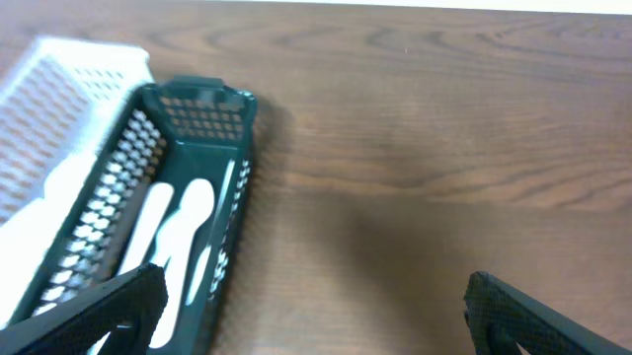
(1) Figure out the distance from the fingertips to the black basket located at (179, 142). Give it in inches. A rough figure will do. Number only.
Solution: 13
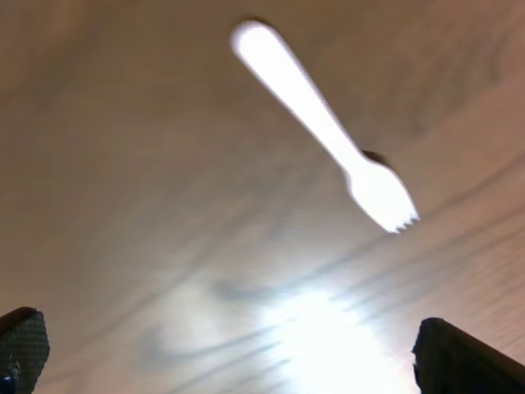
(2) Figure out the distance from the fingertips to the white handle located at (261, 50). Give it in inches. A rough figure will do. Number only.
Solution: 7
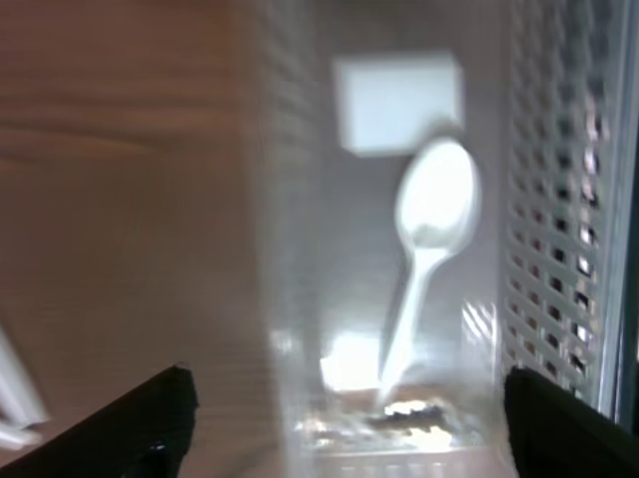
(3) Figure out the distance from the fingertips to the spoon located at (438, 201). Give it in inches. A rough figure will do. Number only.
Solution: 6
